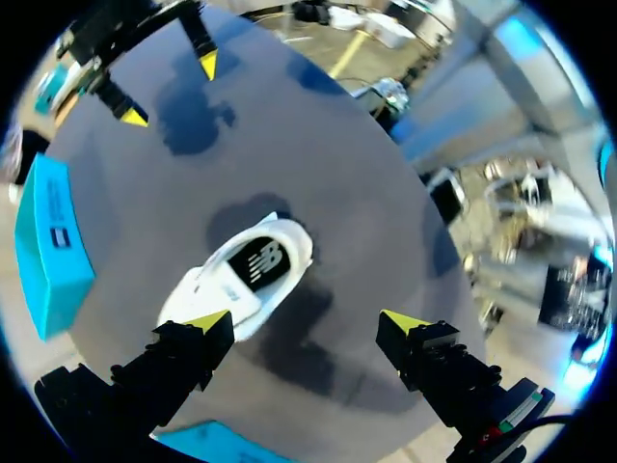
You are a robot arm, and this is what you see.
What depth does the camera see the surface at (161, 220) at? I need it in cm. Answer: about 27.6 centimeters
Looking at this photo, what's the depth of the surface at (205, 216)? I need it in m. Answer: about 0.288 meters
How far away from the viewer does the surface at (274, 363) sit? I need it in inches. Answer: about 11.7 inches
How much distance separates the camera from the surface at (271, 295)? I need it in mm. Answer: about 221 millimeters
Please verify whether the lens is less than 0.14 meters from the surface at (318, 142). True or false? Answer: false
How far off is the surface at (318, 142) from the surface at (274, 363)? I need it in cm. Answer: about 38.1 centimeters
